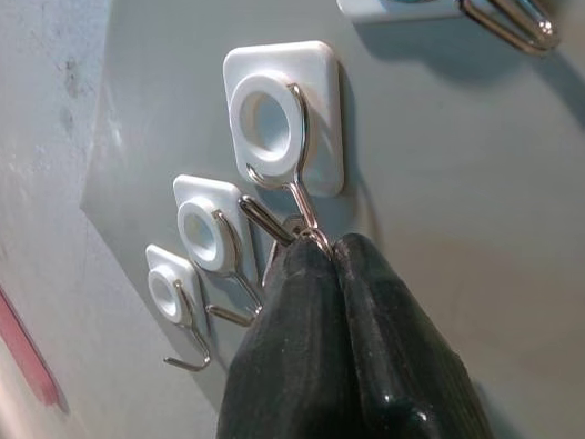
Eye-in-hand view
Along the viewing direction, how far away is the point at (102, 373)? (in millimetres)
380

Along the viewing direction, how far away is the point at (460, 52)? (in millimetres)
89

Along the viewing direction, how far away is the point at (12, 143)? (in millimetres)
324

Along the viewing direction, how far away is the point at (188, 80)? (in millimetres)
160

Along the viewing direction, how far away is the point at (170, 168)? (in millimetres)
187

